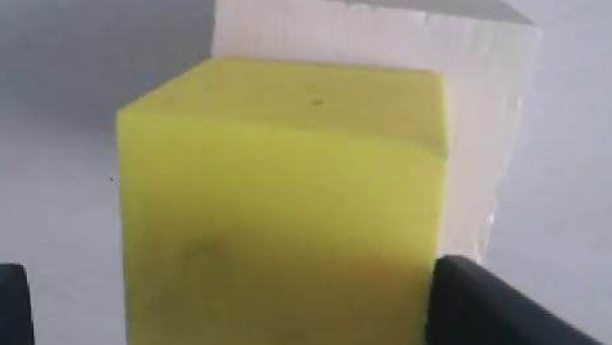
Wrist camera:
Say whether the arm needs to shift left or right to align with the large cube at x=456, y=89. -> For the large cube at x=456, y=89, it's right.
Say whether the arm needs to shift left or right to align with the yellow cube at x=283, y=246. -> For the yellow cube at x=283, y=246, it's right.
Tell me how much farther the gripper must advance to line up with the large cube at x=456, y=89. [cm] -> About 5.2 centimeters.
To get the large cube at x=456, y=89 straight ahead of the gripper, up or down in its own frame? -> Move the gripper up.
